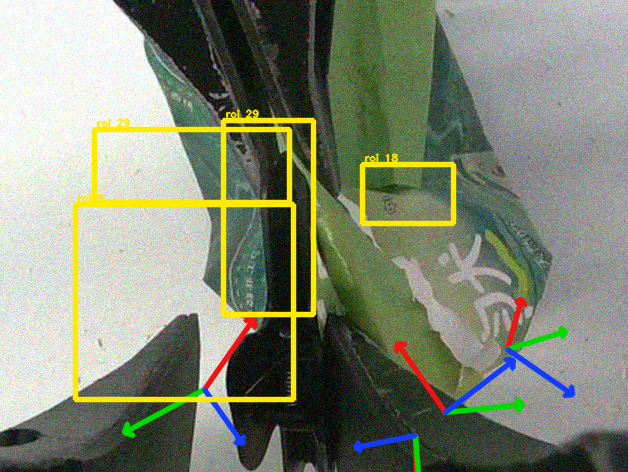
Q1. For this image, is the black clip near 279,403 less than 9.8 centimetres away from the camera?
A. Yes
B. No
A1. B. No

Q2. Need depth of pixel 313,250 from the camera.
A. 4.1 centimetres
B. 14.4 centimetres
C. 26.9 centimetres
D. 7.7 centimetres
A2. B. 14.4 centimetres

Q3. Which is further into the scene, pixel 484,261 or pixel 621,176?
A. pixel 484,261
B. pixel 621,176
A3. B. pixel 621,176

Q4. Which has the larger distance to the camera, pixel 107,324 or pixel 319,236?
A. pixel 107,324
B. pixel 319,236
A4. A. pixel 107,324

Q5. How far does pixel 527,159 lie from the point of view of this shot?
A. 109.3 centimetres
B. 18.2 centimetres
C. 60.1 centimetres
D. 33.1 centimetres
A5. D. 33.1 centimetres

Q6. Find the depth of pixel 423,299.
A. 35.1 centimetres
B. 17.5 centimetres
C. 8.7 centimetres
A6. B. 17.5 centimetres

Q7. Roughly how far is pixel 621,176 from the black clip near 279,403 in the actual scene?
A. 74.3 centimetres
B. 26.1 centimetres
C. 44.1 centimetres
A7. B. 26.1 centimetres

